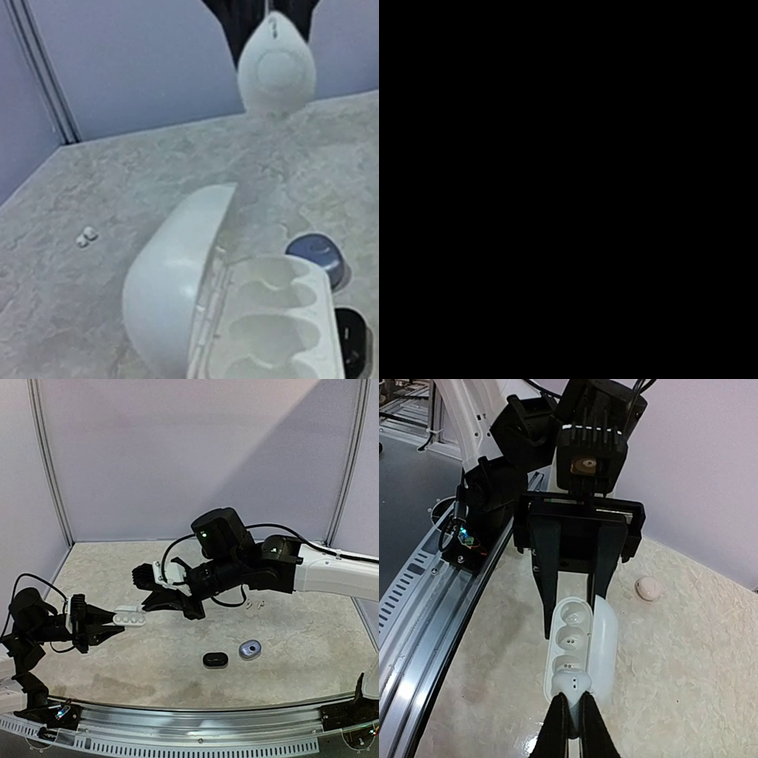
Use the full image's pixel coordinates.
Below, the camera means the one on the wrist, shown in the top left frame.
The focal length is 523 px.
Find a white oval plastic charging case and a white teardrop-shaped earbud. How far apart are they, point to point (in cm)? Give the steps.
White oval plastic charging case: pixel (253, 359), depth ≈ 7.9 cm
White teardrop-shaped earbud: pixel (275, 65), depth ≈ 10.1 cm
Difference in the image plane ≈ 5.0 cm
Depth difference = 10.1 - 7.9 = 2.2 cm
Total distance = √(difference in the image plane² + depth difference²) = √(5.0² + 2.2²) = 5.5 cm
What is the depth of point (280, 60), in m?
0.101
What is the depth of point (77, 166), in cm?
83.3
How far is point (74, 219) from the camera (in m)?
0.666
